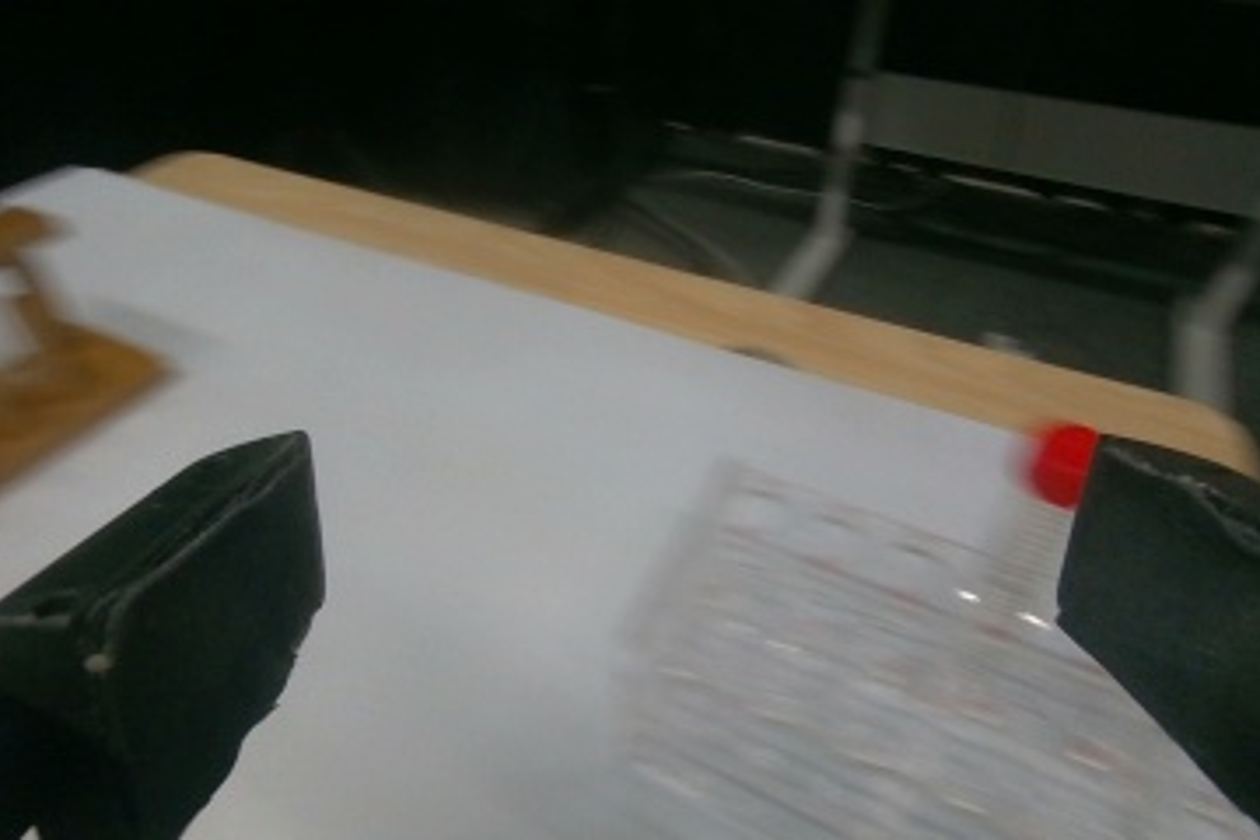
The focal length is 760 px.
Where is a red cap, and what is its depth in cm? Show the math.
Pixel: (1062, 442)
Opposite edges: (1050, 503), (1070, 425)
Apparent size = sqrt((1070 - 1050)^2 + (503 - 425)^2) = 81 px
Actual size ≈ 1.9 cm
Distance = focal length * actual size / apparent size = 760 * 1.9 / 81 = 17.8 cm
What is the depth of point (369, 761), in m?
0.247
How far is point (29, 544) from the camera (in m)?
0.314
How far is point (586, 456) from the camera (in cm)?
35.4
